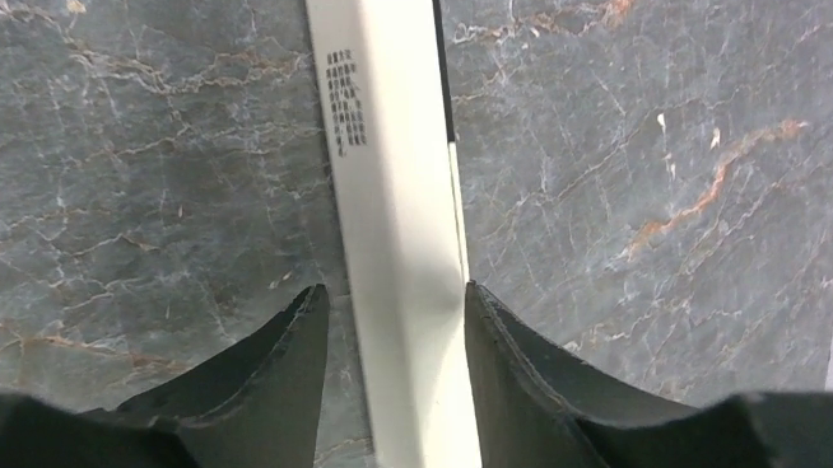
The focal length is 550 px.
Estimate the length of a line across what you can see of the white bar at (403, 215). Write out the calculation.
Actual span ≈ 3.5 cm
Edge pixels: (341, 223), (460, 209)
Span in pixels = √((460 − 341)² + (223 − 209)²) = 120 px
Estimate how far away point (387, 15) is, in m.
0.13
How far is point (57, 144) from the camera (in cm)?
12.3
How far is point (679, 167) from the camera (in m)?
0.26
